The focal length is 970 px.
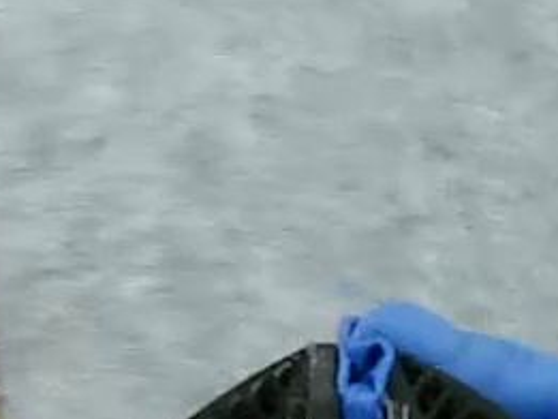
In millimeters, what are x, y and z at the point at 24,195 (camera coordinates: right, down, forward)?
(-64, -4, 259)

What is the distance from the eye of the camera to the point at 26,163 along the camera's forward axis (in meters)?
0.259

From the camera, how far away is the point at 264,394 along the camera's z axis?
0.123m

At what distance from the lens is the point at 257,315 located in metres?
0.252

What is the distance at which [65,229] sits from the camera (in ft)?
0.845

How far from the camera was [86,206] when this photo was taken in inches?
10.13

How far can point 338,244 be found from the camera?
0.817 ft

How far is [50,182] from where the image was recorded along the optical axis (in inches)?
10.17

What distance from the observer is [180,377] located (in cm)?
25.4

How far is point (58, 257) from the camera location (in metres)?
0.257

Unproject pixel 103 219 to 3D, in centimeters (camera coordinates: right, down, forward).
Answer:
(-4.5, 0.2, 25.7)
